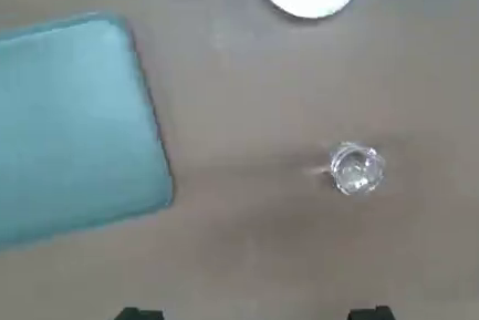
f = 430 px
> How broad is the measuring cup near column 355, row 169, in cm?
Looks like 7.6 centimeters.
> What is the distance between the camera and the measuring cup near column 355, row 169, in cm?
That's 57.7 centimeters.
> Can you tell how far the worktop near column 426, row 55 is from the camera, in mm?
550 millimeters from the camera.
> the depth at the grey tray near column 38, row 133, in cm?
Estimated at 52.2 centimeters.
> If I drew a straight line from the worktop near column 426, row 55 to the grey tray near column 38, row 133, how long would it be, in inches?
That's roughly 19.6 inches.
